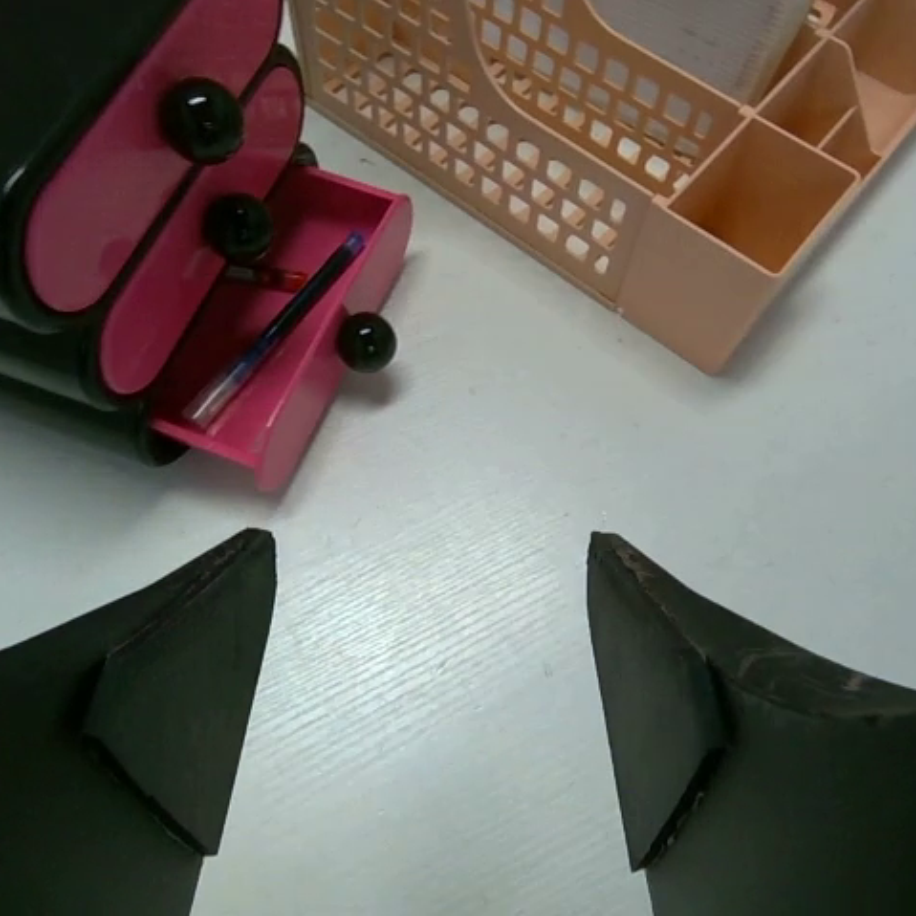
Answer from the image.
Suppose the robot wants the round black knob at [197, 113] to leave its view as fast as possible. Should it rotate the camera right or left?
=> Right.
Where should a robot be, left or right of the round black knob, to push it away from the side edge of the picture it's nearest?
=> Left.
